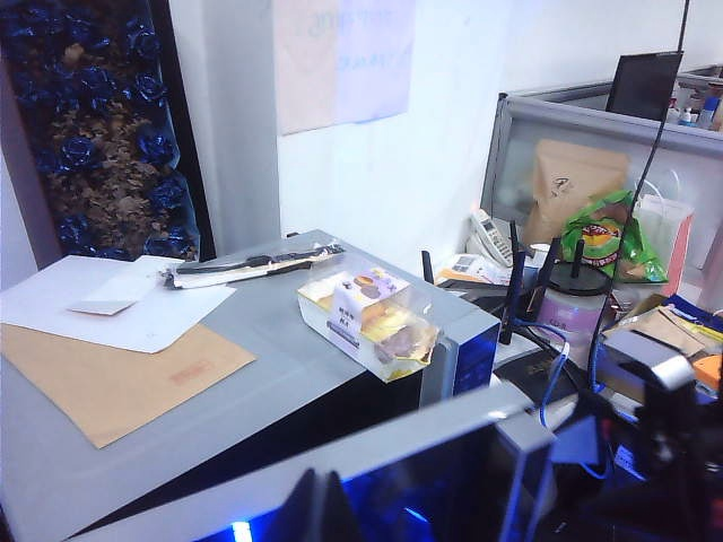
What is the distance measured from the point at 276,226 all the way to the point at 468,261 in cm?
52.0

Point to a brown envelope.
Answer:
(113,378)

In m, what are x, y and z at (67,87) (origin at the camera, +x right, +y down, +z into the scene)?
(-0.384, -0.234, 0.651)

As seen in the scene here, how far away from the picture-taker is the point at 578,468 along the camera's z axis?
45.0 centimetres

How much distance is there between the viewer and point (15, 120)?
2.039 ft

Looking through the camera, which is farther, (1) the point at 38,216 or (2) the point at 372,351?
(1) the point at 38,216

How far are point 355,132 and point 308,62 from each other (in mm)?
151

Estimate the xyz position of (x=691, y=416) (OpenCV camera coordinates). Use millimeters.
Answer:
(245, 110, 393)

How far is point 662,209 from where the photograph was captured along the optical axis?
1037 mm

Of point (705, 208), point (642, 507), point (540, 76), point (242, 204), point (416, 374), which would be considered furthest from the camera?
point (540, 76)

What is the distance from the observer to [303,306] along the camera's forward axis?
511 mm

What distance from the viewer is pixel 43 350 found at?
45.8 cm

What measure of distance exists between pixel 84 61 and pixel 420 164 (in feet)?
1.986

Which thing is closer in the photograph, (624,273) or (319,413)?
(319,413)

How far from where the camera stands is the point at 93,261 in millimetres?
609

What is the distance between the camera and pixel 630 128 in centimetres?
111.8

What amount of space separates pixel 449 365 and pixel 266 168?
18.35 inches

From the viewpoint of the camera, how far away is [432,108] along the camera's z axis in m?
1.002
